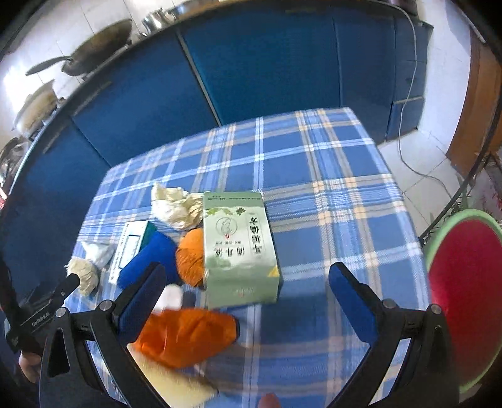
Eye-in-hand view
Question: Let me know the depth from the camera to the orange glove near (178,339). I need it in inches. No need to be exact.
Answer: Close to 4 inches.

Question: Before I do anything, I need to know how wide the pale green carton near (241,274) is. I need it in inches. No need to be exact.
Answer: Around 2 inches, I'd say.

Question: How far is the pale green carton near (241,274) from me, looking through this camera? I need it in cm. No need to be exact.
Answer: Around 14 centimeters.

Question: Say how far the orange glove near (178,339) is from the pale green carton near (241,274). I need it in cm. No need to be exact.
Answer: Close to 7 centimeters.

